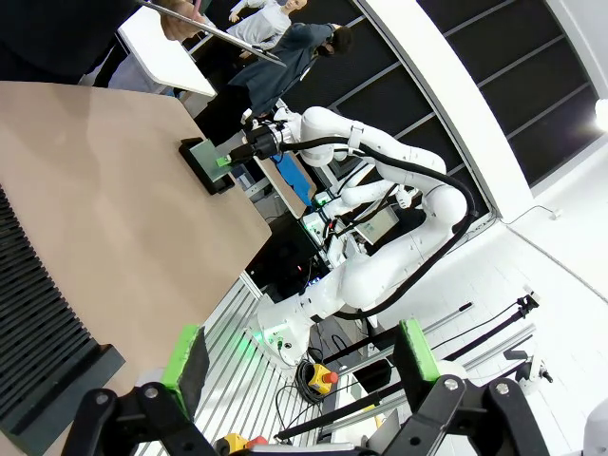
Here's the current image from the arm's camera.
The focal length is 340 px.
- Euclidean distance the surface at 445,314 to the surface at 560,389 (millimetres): 1905
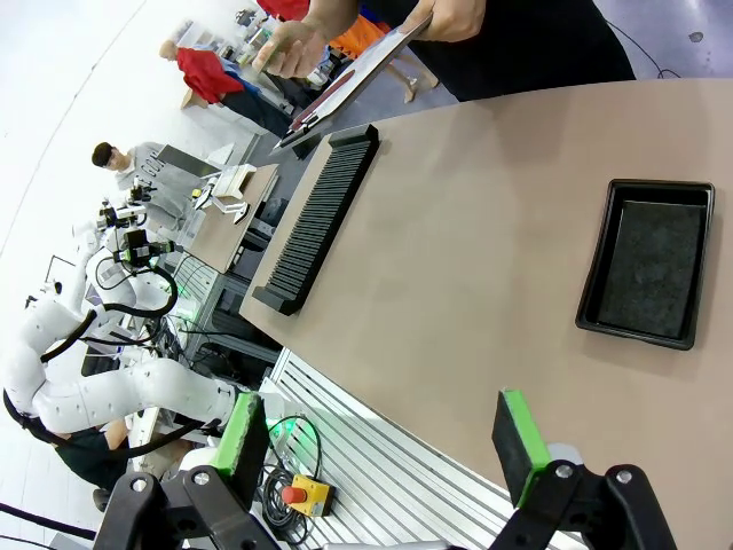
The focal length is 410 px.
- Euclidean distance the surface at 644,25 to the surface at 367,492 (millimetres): 2300
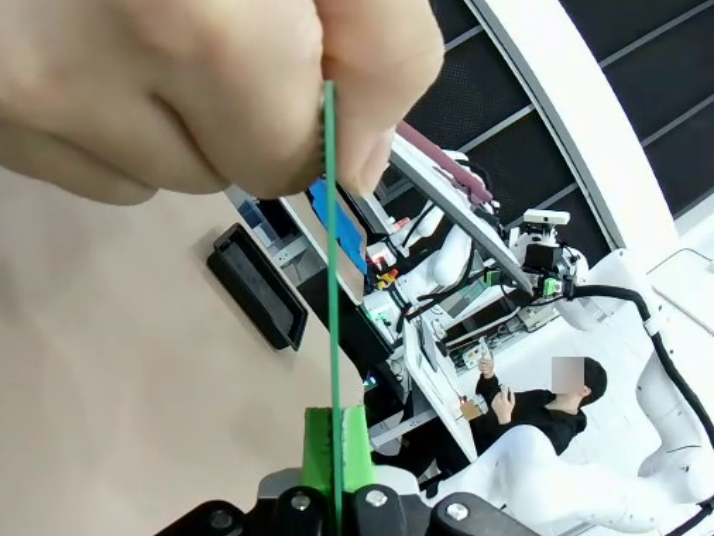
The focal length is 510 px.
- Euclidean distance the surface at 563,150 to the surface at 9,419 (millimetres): 4857
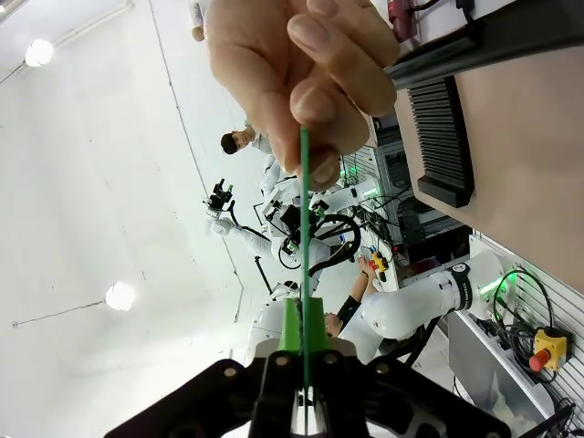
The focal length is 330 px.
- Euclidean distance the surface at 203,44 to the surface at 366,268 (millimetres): 3853
